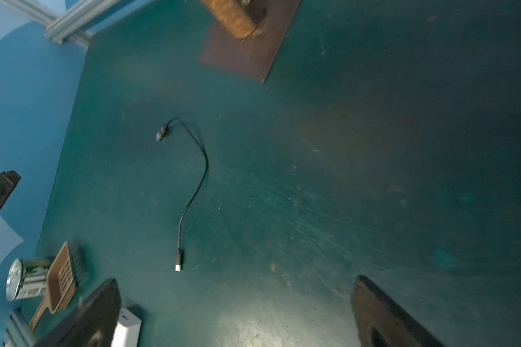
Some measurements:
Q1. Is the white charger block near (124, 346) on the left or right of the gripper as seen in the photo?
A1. Left, judging by the image.

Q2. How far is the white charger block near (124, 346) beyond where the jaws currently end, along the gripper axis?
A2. 0.126 m in the pointing direction.

